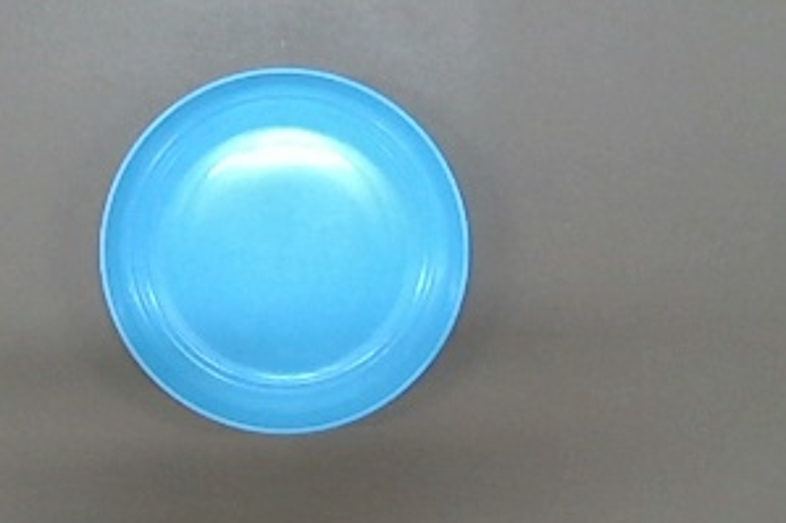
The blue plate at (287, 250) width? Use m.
~0.200 m

